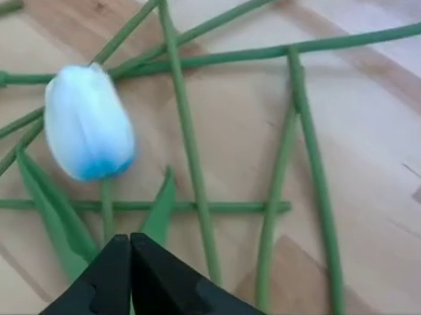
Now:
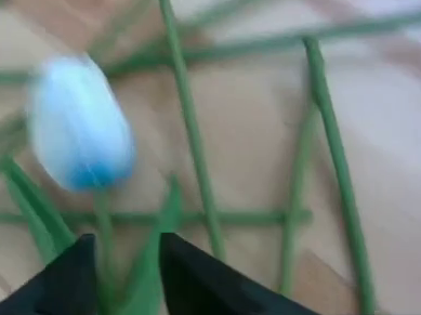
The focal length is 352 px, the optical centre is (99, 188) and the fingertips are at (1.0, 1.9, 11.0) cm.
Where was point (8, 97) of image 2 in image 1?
[20, 97]
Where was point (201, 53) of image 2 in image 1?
[197, 62]
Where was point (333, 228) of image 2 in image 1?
[309, 218]
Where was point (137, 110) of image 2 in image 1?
[138, 111]
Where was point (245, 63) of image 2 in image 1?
[234, 72]
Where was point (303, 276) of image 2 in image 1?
[281, 259]
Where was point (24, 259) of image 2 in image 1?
[34, 241]
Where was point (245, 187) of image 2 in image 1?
[232, 180]
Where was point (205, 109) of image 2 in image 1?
[198, 111]
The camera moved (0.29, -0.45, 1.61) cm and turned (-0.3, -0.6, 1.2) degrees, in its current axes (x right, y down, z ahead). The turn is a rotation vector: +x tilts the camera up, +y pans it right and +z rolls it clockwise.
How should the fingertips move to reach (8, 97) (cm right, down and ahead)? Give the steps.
In image 1: (20, 97)
Lens distortion: small
With the camera's turn undone = (20, 97) rotated by (0.3, 0.6, -1.2) degrees = (22, 97)
Parallax in x = 22 - 8 = 14 px
Pixels from centre = 22 - 99 = -77 px
Depth = (focal length * move right - pixels from centre * move ahead) / parallax = (352 * 0.29 - (-77) * 1.61) / 14 = (102.08 - (-123.97)) / 14 = 226.05 / 14 = 16.1 cm
Right of the camera = (x - centre x) * depth / focal length = (8 - 99) * 16.1 / 352 = -4.2 cm
Down from the camera = (y - centre y) * depth / focal length = (97 - 188) * 16.1 / 352 = -4.2 cm
From the fingertips = (right, down, depth) - fingertips = (-4.2, -4.2, 16.1) - (1.0, 1.9, 11.0) = (-5.2, -6.1, 5.1) cm
Between the fingers? no
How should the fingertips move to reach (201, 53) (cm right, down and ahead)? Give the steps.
In image 1: (197, 62)
Lens distortion: small
With the camera's turn undone = (197, 62) rotated by (0.3, 0.6, -1.2) degrees = (198, 57)
Parallax in y = 57 - 53 = 4 px, too small to triangulate
Depth by eye: about 14.0 cm
Right of the camera = (x - centre x) * depth / focal length = (201 - 99) * 14.0 / 352 = 4.1 cm
Down from the camera = (y - centre y) * depth / focal length = (53 - 188) * 14.0 / 352 = -5.4 cm
From the fingertips = (right, down, depth) - fingertips = (4.1, -5.4, 14.0) - (1.0, 1.9, 11.0) = (3.1, -7.3, 3.0) cm
Between the fingers? no
